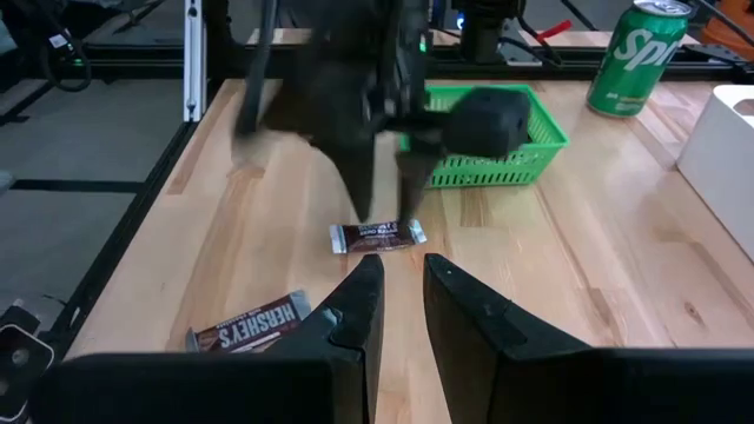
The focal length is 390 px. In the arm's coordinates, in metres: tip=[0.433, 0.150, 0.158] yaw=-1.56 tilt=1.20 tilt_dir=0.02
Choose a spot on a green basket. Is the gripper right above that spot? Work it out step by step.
Green basket: at (462, 171)
Going straight down, the gripper lands: below the picture
Error right in the picture ≈ 0.067 m
Error up in the picture ≈ 0.219 m
Picture right, in the arm's axes = (cos(yaw), sin(yaw)) = (cos(-1.56), sin(-1.56)) = (0.011, -1.000)
Picture up, in the arm's axes = (-sin(yaw), cos(yaw)) = (1.000, 0.011)
Move = error right × picture right + error up × picture up = 0.067 × (0.011, -1.000) + 0.219 × (1.000, 0.011) = (0.220, -0.065) m
New position = tip + move = (0.433, 0.150) + (0.220, -0.065) = (0.653, 0.085) m
Length of the move = √(0.220² + (-0.065)²) = 0.229 m
Lined up (within 0.02 m)? 0.229 ≥ 0.02, so no
